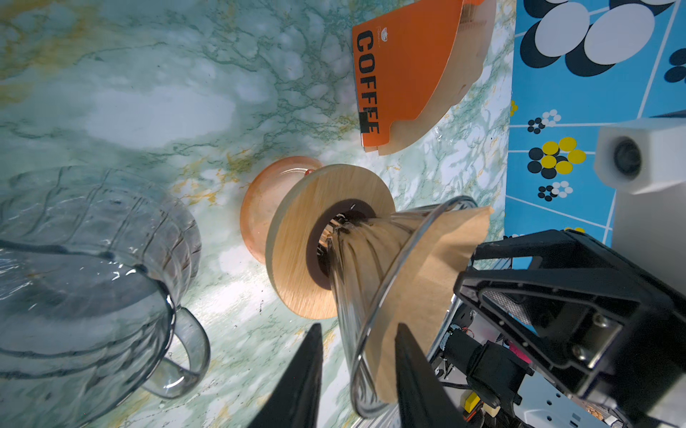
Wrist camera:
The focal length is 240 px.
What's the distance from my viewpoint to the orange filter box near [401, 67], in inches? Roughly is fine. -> 8
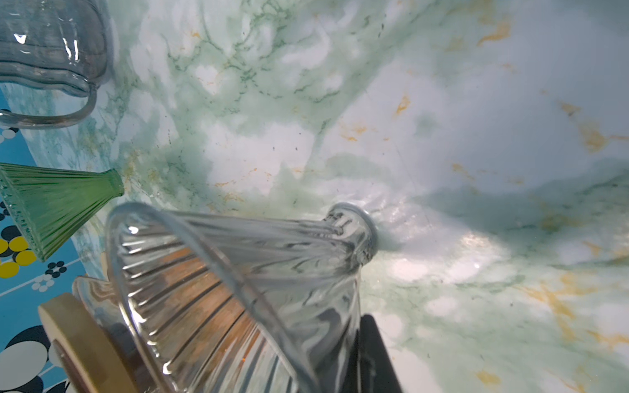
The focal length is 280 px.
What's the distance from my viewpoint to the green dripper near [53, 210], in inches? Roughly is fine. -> 11
